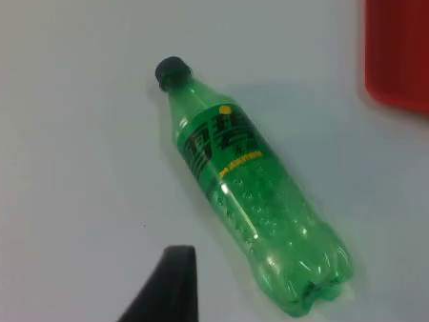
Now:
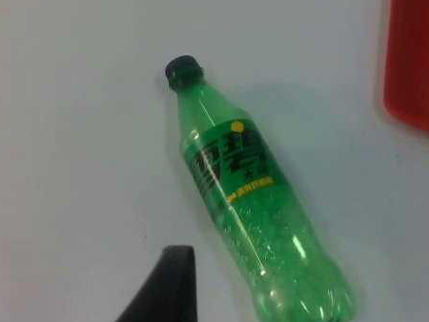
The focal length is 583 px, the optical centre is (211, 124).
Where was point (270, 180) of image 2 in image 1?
[259, 153]
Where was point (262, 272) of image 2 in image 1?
[256, 236]
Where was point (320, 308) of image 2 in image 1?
[318, 266]
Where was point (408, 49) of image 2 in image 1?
[385, 41]
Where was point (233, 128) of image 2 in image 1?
[221, 111]
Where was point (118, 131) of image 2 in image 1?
[113, 133]
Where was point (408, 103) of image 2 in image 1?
[389, 87]
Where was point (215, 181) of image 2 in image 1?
[207, 161]
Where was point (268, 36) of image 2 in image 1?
[251, 41]
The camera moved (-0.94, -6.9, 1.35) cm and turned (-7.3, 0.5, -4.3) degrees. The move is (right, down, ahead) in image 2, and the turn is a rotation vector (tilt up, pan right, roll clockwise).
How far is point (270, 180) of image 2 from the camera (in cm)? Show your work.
Same point in image 1: (259, 153)
Lens distortion: small
Without the rotation = (259, 153) rotated by (7.3, -0.5, 4.3) degrees = (254, 82)
Disparity in y = 82 - 180 = -98 px
Pixels from centre = 82 - 124 = -42 px
Depth = (focal length * move down - pixels from centre * move ahead) / disparity = (583 * (-6.9) - (-42) * 1.35) / (-98) = (-4022.7 - (-56.7)) / (-98) = -3966 / (-98) = 40.5 cm
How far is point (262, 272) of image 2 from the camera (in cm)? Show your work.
Same point in image 1: (256, 236)
Lens distortion: small
Without the rotation = (256, 236) rotated by (7.3, -0.5, 4.3) degrees = (245, 163)
Disparity in y = 163 - 272 = -109 px
Pixels from centre = 163 - 124 = 39 px
Depth = (focal length * move down - pixels from centre * move ahead) / disparity = (583 * (-6.9) - 39 * 1.35) / (-109) = (-4022.7 - 52.65) / (-109) = -4075.35 / (-109) = 37.4 cm
